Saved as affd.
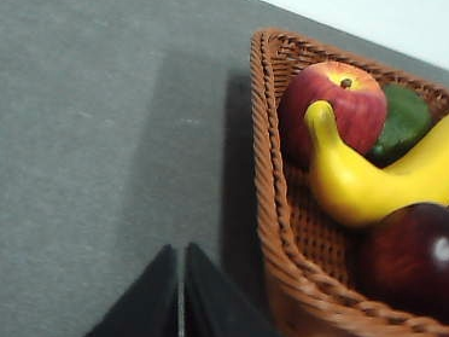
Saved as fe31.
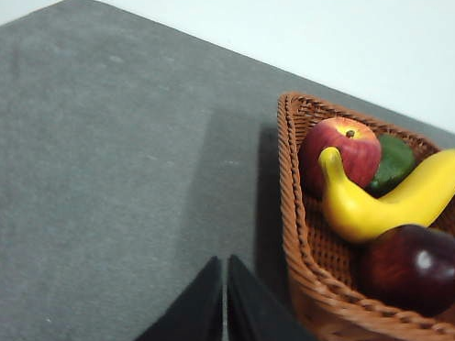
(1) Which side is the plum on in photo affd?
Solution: right
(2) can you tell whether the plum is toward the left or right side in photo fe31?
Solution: right
